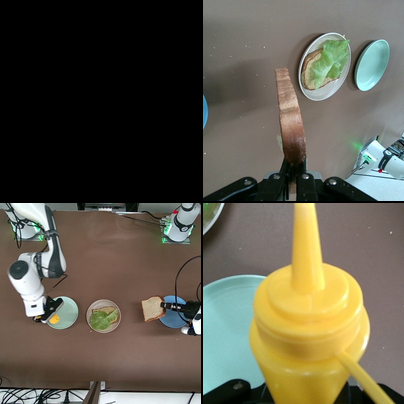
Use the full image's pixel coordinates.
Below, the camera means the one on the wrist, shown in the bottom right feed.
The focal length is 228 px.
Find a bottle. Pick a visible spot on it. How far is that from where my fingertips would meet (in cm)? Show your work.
Where the fingertips would meet: at (318, 366), depth ≈ 16.4 cm
Bottle: at (309, 335), depth ≈ 10.3 cm
Ahead = object depth − fingertip depth = 10.3 − 16.4 = -6.1 cm
Right of the fingertips ≈ 0.0 cm
Down from the fingertips ≈ -3.6 cm
Straight-line distance = √(ahead² + right² + down²) = √((-6.1)² + 0.0² + (-3.6)²) = 7.1 cm
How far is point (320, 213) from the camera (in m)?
0.33
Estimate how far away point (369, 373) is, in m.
0.34
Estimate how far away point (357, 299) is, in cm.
12.4
